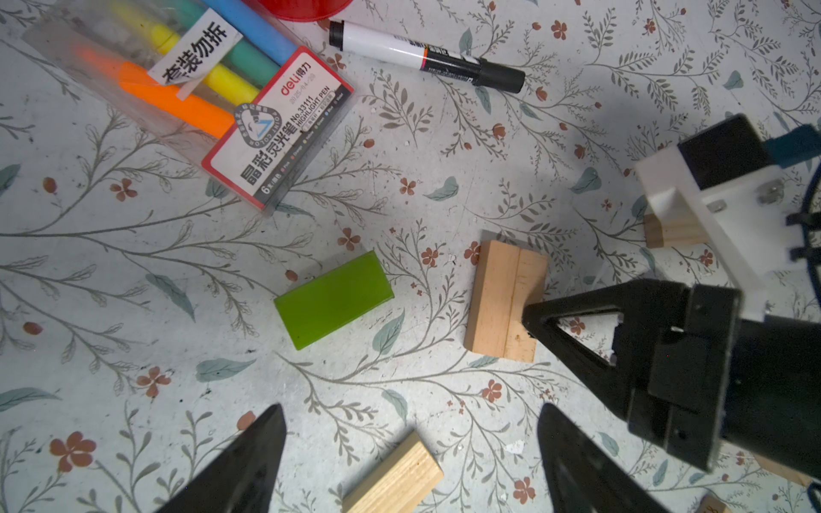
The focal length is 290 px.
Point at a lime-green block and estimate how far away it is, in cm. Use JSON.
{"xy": [346, 293], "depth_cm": 16.4}
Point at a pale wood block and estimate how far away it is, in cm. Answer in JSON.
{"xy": [406, 476], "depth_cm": 18.2}
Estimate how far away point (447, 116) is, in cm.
21.9
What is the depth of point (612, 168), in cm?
25.6
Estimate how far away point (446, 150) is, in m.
0.217
